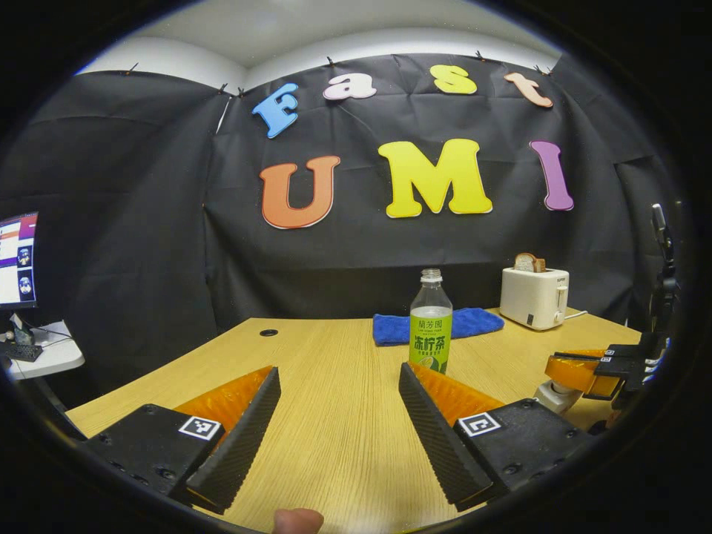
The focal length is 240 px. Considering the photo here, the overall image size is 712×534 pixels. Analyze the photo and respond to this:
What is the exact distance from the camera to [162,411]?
53mm

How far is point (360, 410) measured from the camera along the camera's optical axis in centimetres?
25.3

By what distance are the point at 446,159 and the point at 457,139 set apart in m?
0.111

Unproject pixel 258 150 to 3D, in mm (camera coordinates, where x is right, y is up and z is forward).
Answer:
(-367, 518, 763)

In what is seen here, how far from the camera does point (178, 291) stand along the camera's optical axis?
0.617 meters

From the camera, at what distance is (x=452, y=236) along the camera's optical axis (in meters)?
0.621

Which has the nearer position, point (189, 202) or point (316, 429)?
point (316, 429)

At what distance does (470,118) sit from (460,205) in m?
0.402

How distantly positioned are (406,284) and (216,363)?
0.523m

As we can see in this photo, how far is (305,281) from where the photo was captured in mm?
708

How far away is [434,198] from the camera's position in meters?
0.626

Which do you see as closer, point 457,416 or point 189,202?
point 457,416

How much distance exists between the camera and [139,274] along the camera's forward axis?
504 millimetres

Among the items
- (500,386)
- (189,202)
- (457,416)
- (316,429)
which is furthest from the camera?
(189,202)

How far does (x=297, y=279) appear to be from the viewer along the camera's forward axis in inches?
28.04

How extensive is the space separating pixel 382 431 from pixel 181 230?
0.848 metres

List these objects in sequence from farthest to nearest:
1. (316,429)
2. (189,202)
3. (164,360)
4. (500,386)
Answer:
(189,202), (164,360), (500,386), (316,429)

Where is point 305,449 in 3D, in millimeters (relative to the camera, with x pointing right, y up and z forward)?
(-48, -219, 174)

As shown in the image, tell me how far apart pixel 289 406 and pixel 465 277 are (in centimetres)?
57.0

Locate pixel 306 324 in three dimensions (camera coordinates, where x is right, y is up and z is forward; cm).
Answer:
(-14.1, -18.9, 65.7)

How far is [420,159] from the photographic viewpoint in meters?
0.629

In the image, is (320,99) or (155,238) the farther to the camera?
(320,99)

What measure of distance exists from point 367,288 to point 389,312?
0.339ft
